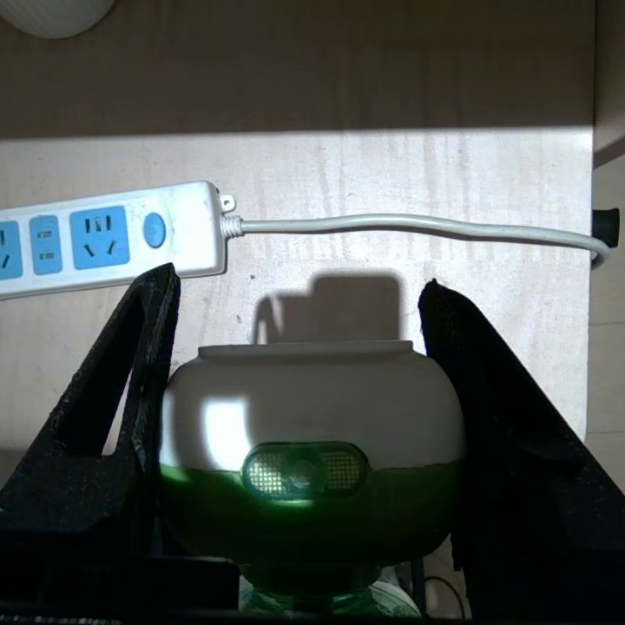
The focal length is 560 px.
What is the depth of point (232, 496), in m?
0.077
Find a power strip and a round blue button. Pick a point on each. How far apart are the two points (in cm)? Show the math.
Power strip: at (80, 244), depth ~ 33.1 cm
Round blue button: at (153, 222), depth ~ 32.5 cm
Offset in the image plane ~ 4.6 cm
Depth offset = 33.1 - 32.5 = 0.6 cm
Straight-line distance = sqrt(offset in the image plane**2 + depth offset**2) = sqrt(4.6**2 + 0.6**2) = 4.6 cm
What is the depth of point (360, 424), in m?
0.077
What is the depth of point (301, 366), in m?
0.083
